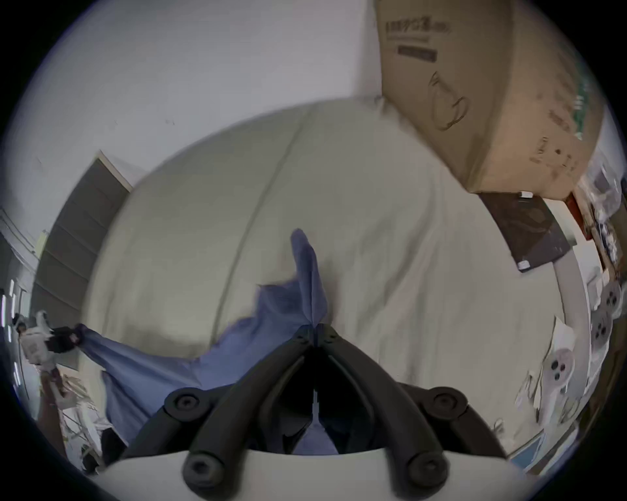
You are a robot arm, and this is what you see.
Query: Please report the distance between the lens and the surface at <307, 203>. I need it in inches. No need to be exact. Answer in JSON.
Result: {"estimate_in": 12}
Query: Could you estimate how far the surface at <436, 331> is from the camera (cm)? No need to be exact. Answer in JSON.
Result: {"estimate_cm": 17}
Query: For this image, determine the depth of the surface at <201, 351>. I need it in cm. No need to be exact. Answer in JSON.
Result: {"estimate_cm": 21}
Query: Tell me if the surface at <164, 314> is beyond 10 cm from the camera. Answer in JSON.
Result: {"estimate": true}
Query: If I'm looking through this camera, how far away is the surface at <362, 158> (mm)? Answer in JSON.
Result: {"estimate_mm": 329}
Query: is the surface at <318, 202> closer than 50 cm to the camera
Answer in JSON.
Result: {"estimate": true}
